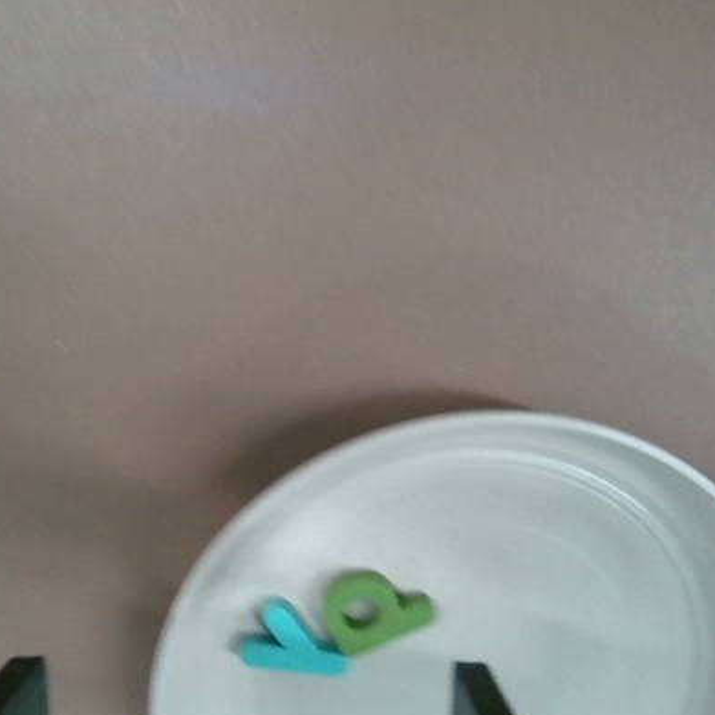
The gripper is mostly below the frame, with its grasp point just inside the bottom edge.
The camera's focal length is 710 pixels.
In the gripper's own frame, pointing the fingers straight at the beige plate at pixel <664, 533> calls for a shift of 12 cm right and 2 cm up.
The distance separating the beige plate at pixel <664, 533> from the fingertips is 13 cm.
